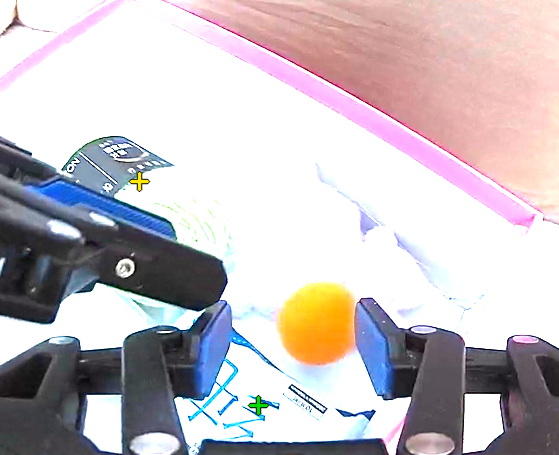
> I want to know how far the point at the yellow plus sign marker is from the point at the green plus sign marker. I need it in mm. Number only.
126
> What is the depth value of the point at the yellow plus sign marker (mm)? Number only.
231
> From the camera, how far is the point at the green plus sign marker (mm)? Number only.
213
